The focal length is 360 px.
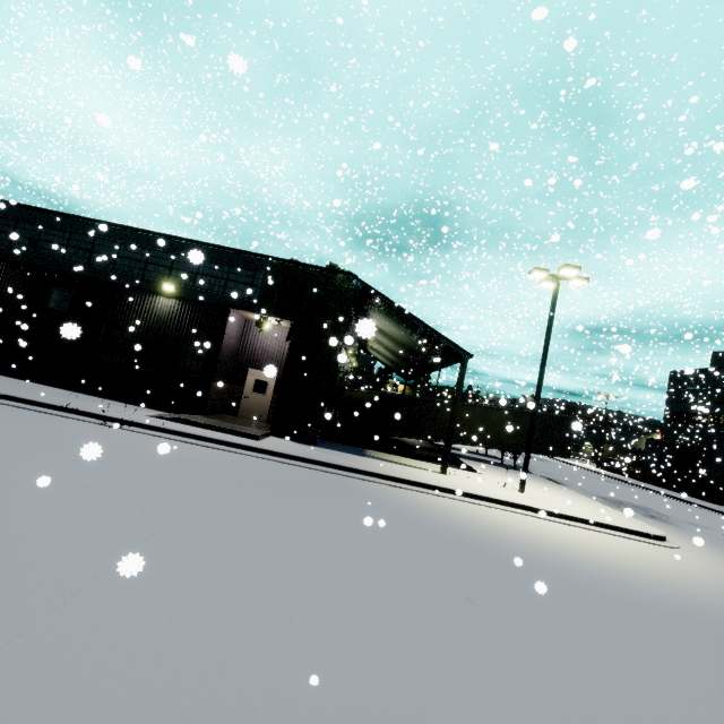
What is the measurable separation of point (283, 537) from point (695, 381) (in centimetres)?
5812

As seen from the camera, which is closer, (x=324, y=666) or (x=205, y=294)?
(x=324, y=666)

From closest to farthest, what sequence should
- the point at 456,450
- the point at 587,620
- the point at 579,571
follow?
the point at 587,620, the point at 579,571, the point at 456,450

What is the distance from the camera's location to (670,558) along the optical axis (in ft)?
36.5

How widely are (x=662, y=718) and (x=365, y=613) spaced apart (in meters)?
3.44

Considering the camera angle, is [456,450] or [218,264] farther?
[456,450]

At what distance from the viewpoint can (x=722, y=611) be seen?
7688 millimetres

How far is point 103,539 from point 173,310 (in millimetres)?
13322

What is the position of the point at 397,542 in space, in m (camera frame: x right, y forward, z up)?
(0.74, 7.50, -3.74)

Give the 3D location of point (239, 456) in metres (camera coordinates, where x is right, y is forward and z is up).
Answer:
(-4.06, 11.98, -3.13)

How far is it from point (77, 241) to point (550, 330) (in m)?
22.3

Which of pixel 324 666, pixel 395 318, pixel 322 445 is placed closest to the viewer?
pixel 324 666

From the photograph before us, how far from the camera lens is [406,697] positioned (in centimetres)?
354

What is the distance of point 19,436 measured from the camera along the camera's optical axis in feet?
29.8

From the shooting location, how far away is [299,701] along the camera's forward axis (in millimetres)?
3221

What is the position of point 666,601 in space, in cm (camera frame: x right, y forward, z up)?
(638, 757, -500)

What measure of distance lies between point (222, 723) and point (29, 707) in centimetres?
140

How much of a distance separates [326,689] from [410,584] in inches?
106

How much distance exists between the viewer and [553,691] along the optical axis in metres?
4.09

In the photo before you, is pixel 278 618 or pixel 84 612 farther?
pixel 278 618

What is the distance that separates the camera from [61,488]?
6.59 m

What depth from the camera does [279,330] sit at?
1845 cm

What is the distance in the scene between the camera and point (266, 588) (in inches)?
191
